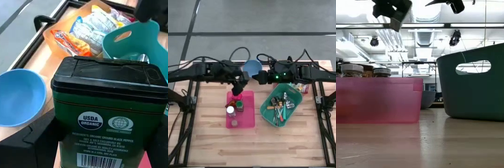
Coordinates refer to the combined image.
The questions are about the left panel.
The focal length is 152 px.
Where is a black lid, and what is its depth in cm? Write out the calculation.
Location: (109, 93)
Opposite edges: (55, 72), (167, 84)
Apparent size = √((167 − 55)² + (84 − 72)²) = 113 px
Real size ≈ 5.2 cm
Distance = focal length × real size / apparent size = 152 × 5.2 / 113 = 7.0 cm
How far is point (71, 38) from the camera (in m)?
0.405
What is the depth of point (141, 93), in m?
0.066
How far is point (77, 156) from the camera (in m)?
0.097
